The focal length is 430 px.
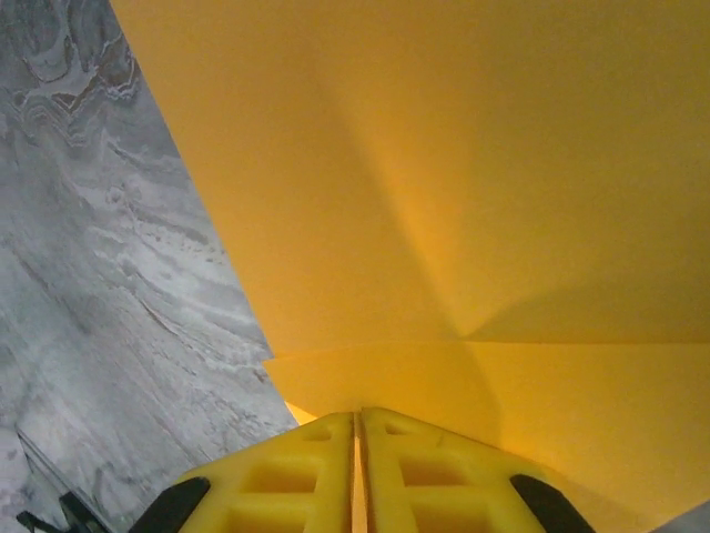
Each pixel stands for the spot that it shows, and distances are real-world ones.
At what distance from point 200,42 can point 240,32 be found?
0.055ft

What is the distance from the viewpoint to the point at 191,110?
0.10 metres

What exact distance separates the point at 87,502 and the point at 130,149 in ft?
1.22

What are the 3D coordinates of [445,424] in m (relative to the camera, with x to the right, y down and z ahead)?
(0.016, 0.028, 0.077)

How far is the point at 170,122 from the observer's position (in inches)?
4.28

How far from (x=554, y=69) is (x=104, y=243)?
0.546 ft

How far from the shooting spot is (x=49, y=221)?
8.01 inches

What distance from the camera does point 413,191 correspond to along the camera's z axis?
66mm

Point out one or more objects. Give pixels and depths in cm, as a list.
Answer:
- paper (466, 189): 6.1 cm

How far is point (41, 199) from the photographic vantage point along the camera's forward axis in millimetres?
201

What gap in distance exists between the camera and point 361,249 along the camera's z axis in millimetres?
77

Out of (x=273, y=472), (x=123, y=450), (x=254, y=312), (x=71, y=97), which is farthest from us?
(x=123, y=450)

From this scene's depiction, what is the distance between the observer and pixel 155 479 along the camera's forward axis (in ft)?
0.70

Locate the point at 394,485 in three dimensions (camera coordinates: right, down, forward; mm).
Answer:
(5, 31, 61)

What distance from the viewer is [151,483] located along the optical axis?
22.1 cm

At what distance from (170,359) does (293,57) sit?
0.12 metres

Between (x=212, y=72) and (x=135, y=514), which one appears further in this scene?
(x=135, y=514)

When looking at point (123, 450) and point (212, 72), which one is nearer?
point (212, 72)
